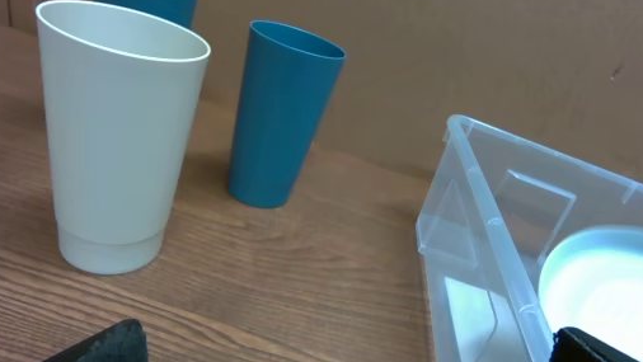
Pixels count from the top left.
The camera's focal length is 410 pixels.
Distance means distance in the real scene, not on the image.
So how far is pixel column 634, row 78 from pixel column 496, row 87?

17.6 cm

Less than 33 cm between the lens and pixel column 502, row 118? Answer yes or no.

no

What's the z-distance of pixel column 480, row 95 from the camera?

55.2 cm

